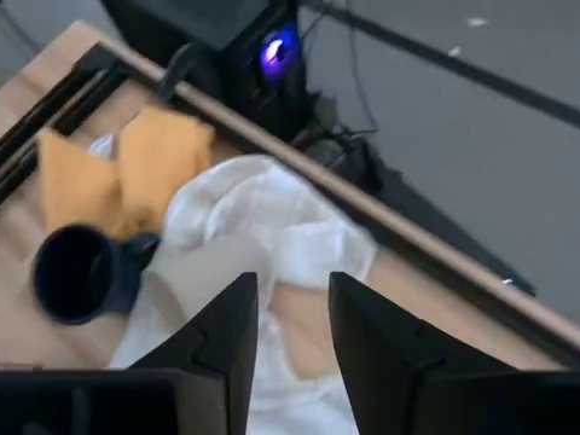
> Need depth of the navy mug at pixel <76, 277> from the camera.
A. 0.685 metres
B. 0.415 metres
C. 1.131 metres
B
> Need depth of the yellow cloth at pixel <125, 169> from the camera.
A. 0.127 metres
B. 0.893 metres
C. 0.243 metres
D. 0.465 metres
D
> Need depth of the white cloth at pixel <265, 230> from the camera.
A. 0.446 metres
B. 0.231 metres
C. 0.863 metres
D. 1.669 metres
A
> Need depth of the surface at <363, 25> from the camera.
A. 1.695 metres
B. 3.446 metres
A
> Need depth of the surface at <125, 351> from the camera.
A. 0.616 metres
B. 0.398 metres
B
